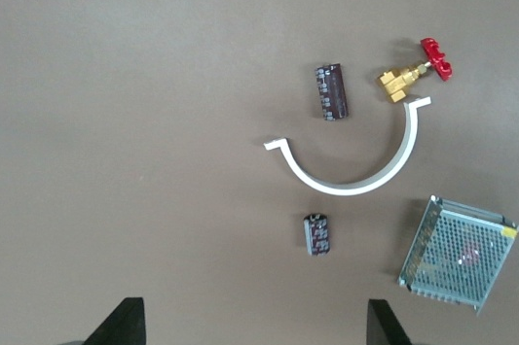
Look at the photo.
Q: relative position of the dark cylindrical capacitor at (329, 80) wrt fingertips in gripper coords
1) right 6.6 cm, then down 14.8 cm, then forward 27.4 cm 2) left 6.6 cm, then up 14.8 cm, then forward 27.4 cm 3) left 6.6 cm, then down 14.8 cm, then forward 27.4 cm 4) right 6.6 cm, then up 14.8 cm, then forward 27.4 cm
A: 4)
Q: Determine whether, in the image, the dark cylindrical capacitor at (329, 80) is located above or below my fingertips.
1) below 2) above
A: 2)
